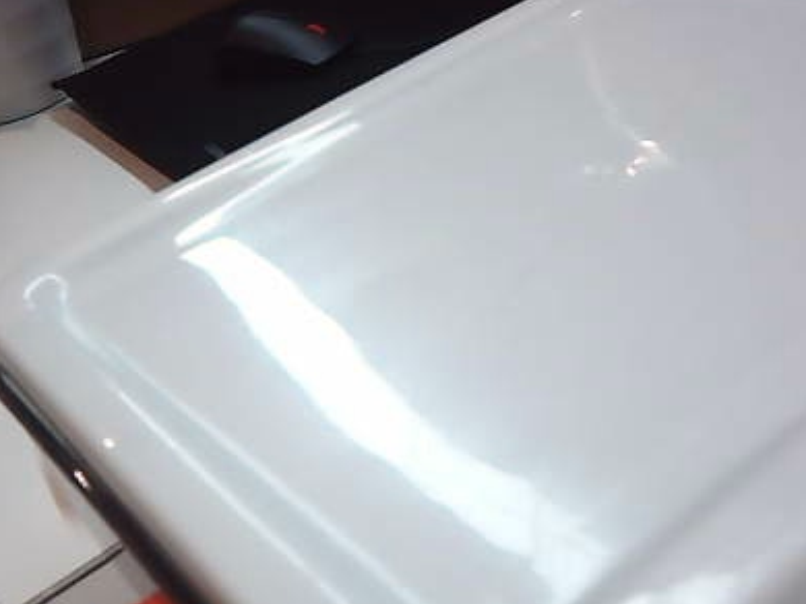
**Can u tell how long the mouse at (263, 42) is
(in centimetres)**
9.2 centimeters

